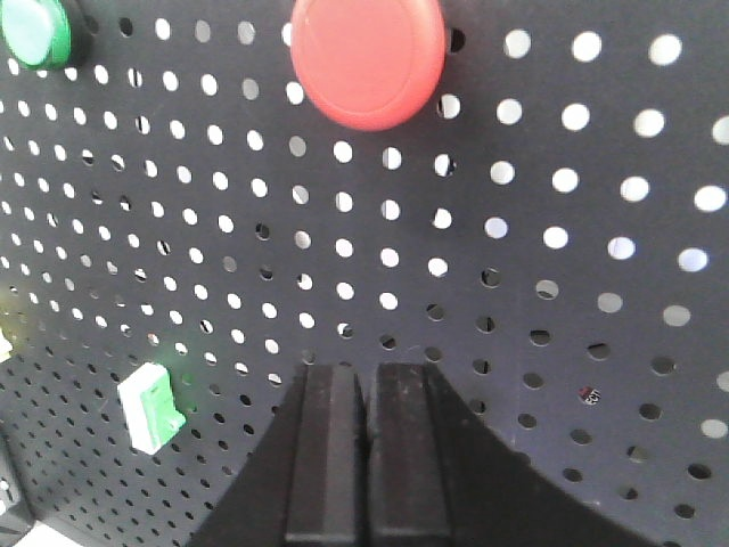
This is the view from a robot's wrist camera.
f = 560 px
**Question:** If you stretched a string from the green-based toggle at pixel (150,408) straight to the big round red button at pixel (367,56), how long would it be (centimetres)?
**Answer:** 18.6 cm

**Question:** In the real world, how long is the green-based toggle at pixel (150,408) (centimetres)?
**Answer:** 3.8 cm

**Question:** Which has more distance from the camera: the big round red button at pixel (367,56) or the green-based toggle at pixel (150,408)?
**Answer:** The green-based toggle

